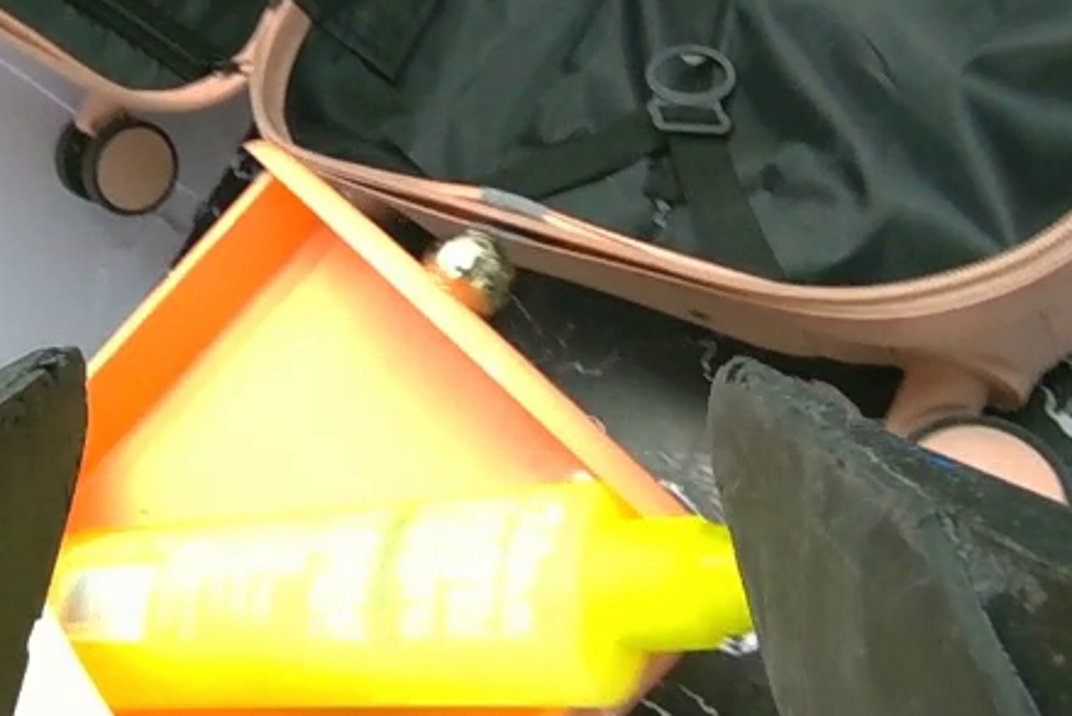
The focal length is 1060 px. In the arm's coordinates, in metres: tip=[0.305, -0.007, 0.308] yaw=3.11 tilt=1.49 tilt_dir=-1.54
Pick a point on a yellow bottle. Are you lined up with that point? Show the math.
Yellow bottle: pixel (496, 599)
Going straight down, the gripper lands at: (597, 518)
Error right in the picture ≈ -0.021 m
Error up in the picture ≈ -0.013 m
Picture right, in the arm's axes = (cos(yaw), sin(yaw)) = (cos(3.11), sin(3.11)) = (-1.000, 0.032)
Picture up, in the arm's axes = (-sin(yaw), cos(yaw)) = (-0.032, -1.000)
Move = error right × picture right + error up × picture up = -0.021 × (-1.000, 0.032) + (-0.013) × (-0.032, -1.000) = (0.021, 0.012) m
Target = tip + move = (0.305, -0.007) + (0.021, 0.012) = (0.326, 0.005) m
Distance to move = √(0.021² + 0.012²) = 0.024 m
Lined up (within 0.02 m)? 0.024 ≥ 0.02, so no
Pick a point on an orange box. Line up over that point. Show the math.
Orange box: pixel (304, 384)
Going straight down, the gripper lands at: (597, 518)
Error right in the picture ≈ -0.107 m
Error up in the picture ≈ 0.075 m
Picture right, in the arm's axes = (cos(yaw), sin(yaw)) = (cos(3.11), sin(3.11)) = (-1.000, 0.032)
Picture up, in the arm's axes = (-sin(yaw), cos(yaw)) = (-0.032, -1.000)
Move = error right × picture right + error up × picture up = -0.107 × (-1.000, 0.032) + 0.075 × (-0.032, -1.000) = (0.105, -0.078) m
Target = tip + move = (0.305, -0.007) + (0.105, -0.078) = (0.410, -0.085) m
Distance to move = √(0.105² + (-0.078)²) = 0.131 m
Lined up before moving (within 0.02 m)? 0.131 ≥ 0.02, so no
